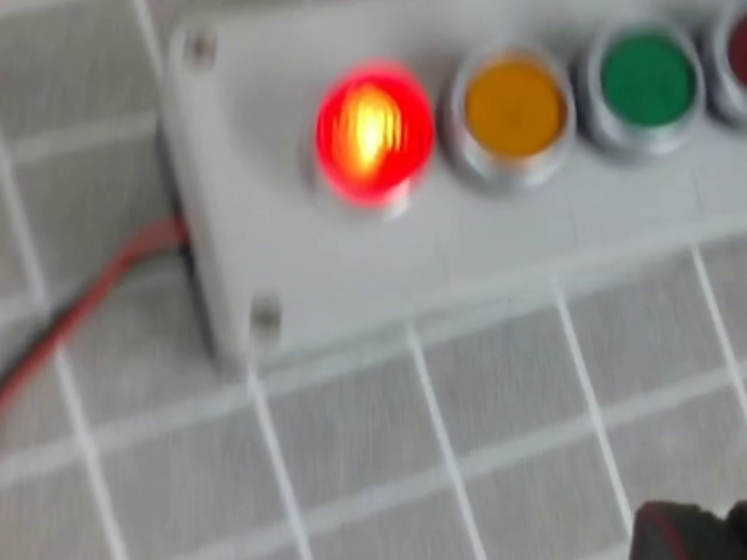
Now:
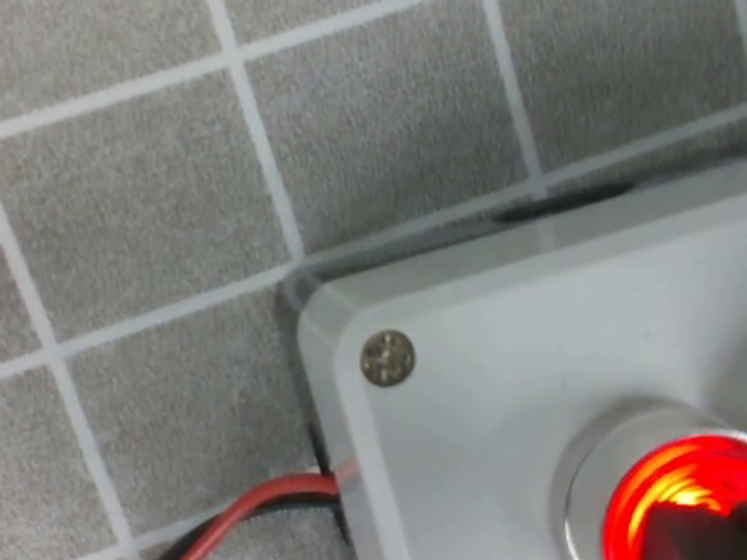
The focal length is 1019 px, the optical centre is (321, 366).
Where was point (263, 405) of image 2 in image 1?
[146, 210]
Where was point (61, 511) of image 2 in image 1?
out of view
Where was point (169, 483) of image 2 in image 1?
[76, 259]
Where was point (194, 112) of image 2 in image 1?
[108, 11]
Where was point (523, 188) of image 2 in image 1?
hidden
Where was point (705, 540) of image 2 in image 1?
on the gripper
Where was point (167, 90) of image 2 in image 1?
out of view
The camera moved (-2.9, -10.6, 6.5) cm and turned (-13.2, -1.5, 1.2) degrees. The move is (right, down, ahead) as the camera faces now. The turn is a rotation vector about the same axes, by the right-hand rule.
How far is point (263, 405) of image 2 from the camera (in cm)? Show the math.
In image 1: (146, 210)
Lens distortion: small
Corrected for the turn = (146, 210) rotated by (13.2, 1.5, -1.2) degrees = (157, -39)
Parallax in y = -39 - 405 = -444 px
Pixels from centre = -39 - 366 = -405 px
Depth = (focal length · move down - pixels from centre · move ahead) / parallax = (1019 · (-10.6) - (-405) · 6.5) / (-444) = (-10801.4 - (-2632.5)) / (-444) = -8168.9 / (-444) = 18.4 cm
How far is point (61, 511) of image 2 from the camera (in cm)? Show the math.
In image 1: out of view, so can't triangulate
Depth ≈ 18.1 cm
